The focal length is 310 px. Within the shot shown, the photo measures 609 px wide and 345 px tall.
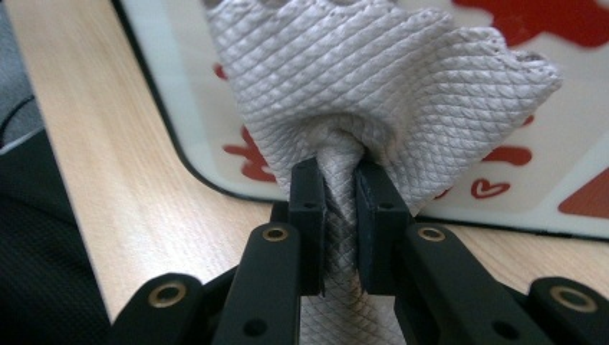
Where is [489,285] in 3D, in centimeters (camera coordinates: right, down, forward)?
(3.3, 2.0, 5.5)

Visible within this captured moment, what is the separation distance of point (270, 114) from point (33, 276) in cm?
17.7

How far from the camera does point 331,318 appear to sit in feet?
0.293

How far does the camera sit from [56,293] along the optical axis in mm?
168

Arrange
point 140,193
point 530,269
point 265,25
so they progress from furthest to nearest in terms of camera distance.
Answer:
point 140,193, point 530,269, point 265,25

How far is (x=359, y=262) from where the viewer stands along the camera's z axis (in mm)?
87

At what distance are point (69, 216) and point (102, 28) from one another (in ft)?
0.402

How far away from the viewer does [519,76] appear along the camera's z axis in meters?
0.073

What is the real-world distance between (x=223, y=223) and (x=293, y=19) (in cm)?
9.6

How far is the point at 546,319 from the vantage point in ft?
0.176

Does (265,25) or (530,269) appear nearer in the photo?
(265,25)

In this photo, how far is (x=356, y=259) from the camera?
90 mm

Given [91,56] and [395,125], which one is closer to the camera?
[395,125]

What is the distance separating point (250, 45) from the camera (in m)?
0.075

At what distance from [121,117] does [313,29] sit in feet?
0.463

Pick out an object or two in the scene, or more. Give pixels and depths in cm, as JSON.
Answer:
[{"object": "grey cloth", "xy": [374, 86], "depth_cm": 7.8}]

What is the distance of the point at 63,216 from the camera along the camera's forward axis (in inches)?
7.28

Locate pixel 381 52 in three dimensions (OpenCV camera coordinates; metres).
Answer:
(0.019, -0.029, 0.074)
